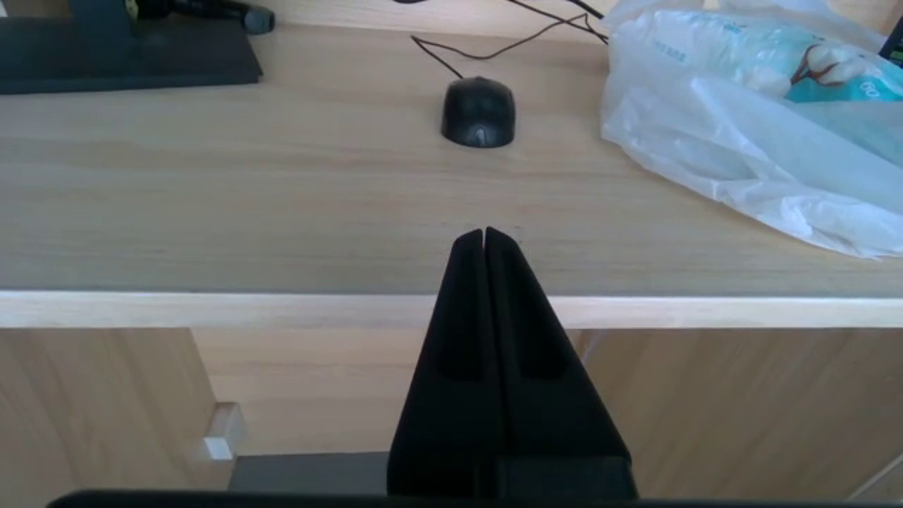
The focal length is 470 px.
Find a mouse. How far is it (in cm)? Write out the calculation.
Position in the image: (477, 112)
Edges: (443, 112), (514, 112)
Apparent size = 514 - 443 = 71 px
True size ≈ 5.0 cm
Depth = focal length * true size / apparent size = 470 * 5.0 / 71 = 33.1 cm
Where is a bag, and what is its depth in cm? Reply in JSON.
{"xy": [754, 106], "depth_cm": 25.7}
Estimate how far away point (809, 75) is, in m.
0.28
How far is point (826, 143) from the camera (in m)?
0.24
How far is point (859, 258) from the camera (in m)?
0.24
